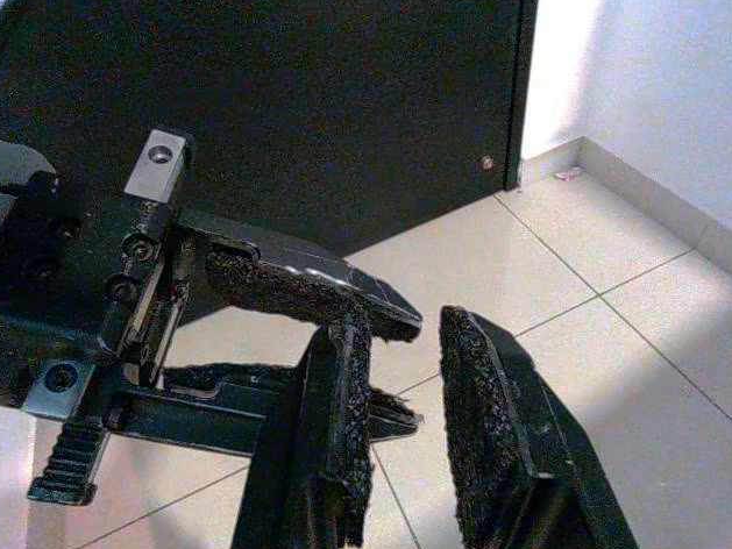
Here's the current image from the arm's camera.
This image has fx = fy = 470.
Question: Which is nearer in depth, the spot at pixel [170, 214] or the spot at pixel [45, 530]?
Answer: the spot at pixel [170, 214]

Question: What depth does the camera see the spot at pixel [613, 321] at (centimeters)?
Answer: around 91.6 centimeters

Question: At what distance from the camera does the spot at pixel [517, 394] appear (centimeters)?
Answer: around 7.7 centimeters

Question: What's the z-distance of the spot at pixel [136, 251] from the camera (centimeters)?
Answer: around 11.3 centimeters

